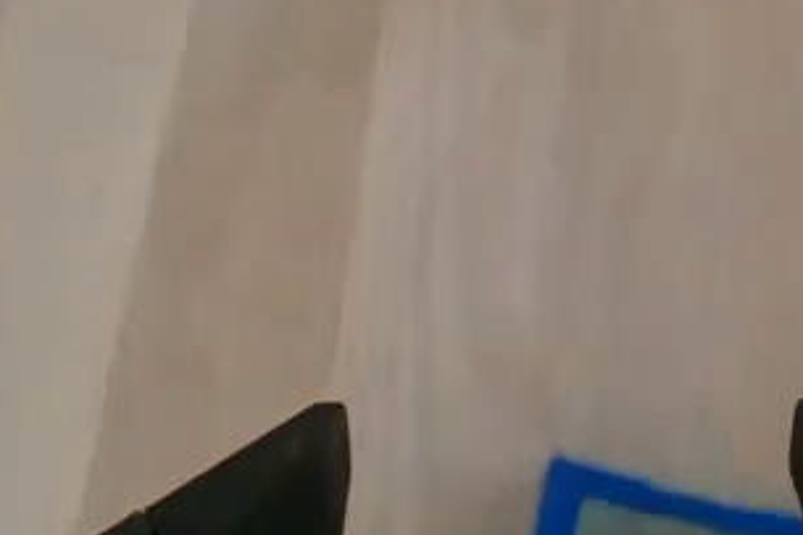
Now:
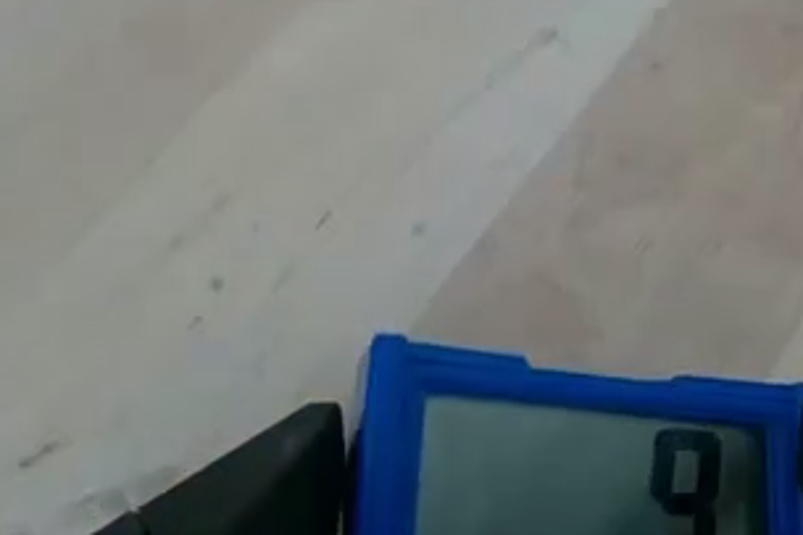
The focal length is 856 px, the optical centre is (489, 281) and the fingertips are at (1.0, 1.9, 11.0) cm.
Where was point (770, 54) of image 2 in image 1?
[250, 111]
